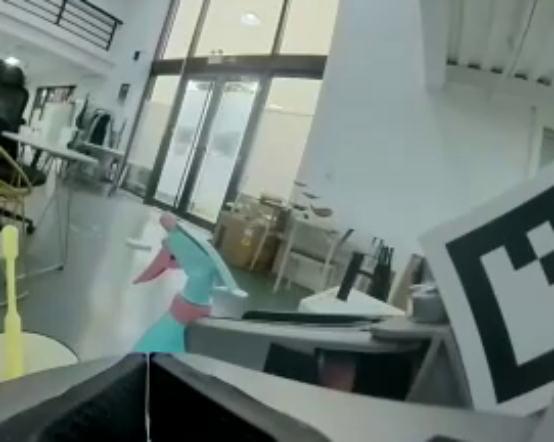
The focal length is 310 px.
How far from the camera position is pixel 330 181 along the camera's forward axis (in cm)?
340.7

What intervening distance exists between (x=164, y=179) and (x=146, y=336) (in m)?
4.69

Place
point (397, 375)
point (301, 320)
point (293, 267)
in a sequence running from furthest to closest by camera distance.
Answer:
1. point (293, 267)
2. point (301, 320)
3. point (397, 375)

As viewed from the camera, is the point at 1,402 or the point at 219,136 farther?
the point at 219,136

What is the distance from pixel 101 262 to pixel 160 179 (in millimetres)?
3140

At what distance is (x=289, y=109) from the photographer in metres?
3.92

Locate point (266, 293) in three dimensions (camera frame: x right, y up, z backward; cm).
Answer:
(-6.8, -59.1, -258.3)

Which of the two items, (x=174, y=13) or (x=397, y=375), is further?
(x=174, y=13)

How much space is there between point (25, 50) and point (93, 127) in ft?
6.31

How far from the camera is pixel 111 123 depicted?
4.47m

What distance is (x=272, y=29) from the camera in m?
4.03

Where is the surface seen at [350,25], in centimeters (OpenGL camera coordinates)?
(97.8, 216.4, -337.2)

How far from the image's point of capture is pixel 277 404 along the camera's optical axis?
0.08 m

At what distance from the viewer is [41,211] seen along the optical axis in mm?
2068

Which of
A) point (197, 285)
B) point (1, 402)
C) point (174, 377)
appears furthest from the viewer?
point (197, 285)

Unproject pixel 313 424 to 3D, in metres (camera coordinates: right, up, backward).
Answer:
(0.012, -0.048, -0.071)

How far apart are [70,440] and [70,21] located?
617.1 cm

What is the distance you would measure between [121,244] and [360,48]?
322.9cm

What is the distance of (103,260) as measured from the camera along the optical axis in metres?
1.75

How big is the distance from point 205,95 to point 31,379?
482.9 cm

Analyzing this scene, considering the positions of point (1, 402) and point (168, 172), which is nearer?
point (1, 402)

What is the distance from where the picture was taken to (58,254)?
1.49 metres

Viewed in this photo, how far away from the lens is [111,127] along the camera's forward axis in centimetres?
449.6
